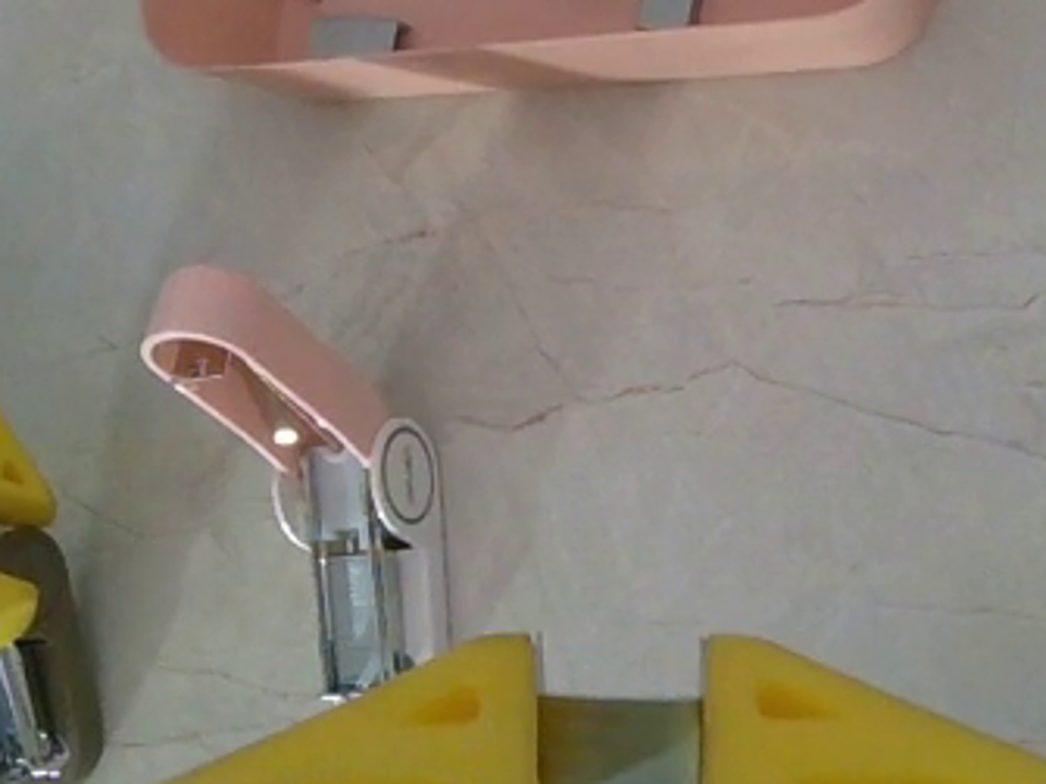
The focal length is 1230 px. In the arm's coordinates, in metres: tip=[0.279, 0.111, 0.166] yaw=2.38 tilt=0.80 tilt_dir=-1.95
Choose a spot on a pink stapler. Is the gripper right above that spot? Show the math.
Pink stapler: pixel (354, 470)
Going straight down, the gripper lands at: (614, 710)
Gap right in the picture ≈ -0.110 m
Gap up in the picture ≈ 0.033 m
Picture right, in the arm's axes = (cos(yaw), sin(yaw)) = (cos(2.38), sin(2.38)) = (-0.724, 0.690)
Picture up, in the arm's axes = (-sin(yaw), cos(yaw)) = (-0.690, -0.724)
Move = gap right · picture right + gap up · picture up = -0.110 · (-0.724, 0.690) + 0.033 · (-0.690, -0.724) = (0.057, -0.100) m
New position = tip + move = (0.279, 0.111) + (0.057, -0.100) = (0.336, 0.011) m
Distance to move = √(0.057² + (-0.100)²) = 0.115 m
Lined up (within 0.02 m)? 0.115 ≥ 0.02, so no
